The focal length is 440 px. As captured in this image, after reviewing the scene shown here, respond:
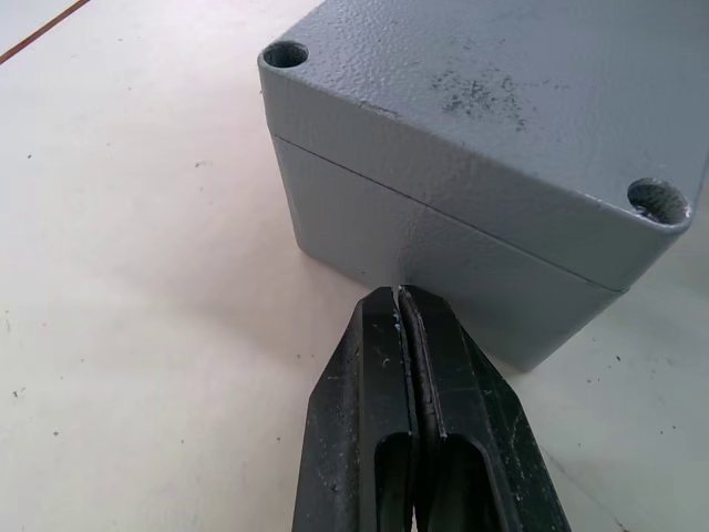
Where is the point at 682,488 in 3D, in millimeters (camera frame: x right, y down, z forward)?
(68, 46, 90)

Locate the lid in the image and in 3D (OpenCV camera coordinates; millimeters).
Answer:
(499, 100), at (23, -26, 68)

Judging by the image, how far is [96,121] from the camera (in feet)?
0.489

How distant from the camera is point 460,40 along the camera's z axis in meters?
0.076

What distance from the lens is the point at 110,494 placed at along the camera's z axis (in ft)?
0.297

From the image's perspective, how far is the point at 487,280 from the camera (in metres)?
0.079

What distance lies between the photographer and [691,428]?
0.096m

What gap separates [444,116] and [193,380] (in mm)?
80

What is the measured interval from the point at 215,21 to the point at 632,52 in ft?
0.527

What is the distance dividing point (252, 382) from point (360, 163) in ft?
0.189

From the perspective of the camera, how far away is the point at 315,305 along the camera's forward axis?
0.111 metres

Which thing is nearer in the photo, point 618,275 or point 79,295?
point 618,275

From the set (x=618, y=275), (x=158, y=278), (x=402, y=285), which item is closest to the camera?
(x=618, y=275)

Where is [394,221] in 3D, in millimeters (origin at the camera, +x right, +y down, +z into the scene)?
(7, -8, 81)

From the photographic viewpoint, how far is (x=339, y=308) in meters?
0.111

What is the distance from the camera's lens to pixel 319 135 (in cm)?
7.7

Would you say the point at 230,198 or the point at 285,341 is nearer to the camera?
the point at 285,341

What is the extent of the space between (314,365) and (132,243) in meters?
0.064
